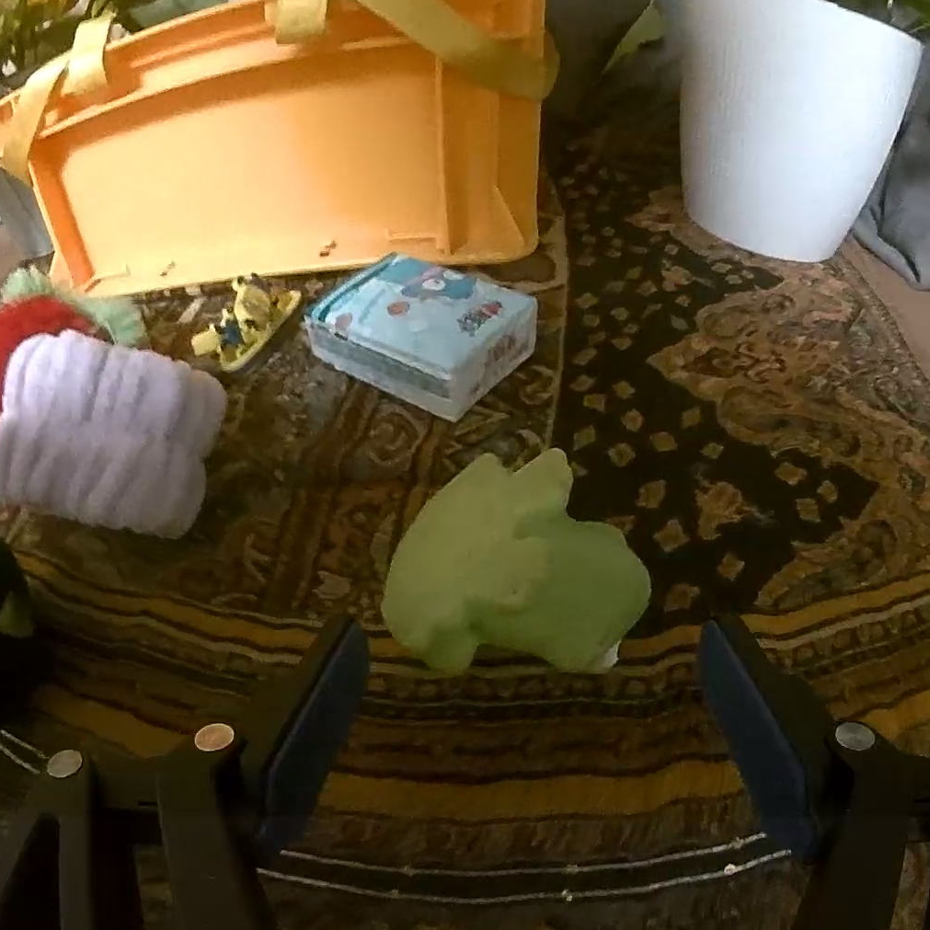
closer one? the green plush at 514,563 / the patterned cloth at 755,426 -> The green plush
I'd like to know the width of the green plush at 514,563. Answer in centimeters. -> About 5.9 centimeters
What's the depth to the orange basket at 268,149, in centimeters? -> About 20.5 centimeters
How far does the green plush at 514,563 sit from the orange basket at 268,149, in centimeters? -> About 21.6 centimeters
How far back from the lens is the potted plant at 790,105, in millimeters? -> About 219 millimeters
